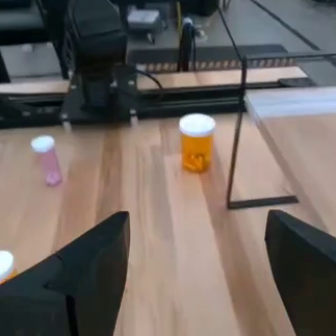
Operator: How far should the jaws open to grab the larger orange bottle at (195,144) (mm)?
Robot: Approximately 40 millimetres.
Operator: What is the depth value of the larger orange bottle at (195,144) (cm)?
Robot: That's 42.6 centimetres.
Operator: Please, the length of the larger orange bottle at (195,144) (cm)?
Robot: It comes to about 7.7 centimetres.
